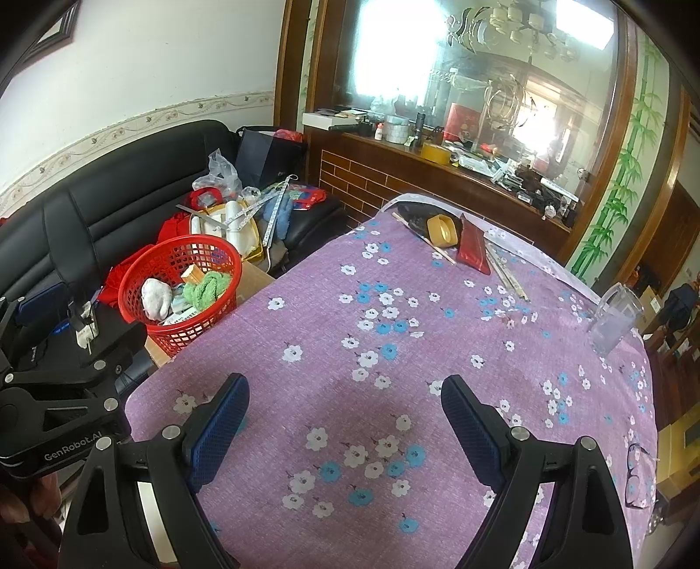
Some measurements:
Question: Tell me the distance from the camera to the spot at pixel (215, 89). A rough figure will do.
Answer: 97 centimeters

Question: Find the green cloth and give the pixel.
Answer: (206, 289)

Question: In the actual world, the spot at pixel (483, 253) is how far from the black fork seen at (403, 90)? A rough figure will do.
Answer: No black fork in view, so I can't say.

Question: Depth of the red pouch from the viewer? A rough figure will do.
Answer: 51 centimeters

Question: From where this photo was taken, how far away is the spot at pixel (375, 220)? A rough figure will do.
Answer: 58 centimeters

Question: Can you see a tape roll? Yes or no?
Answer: yes

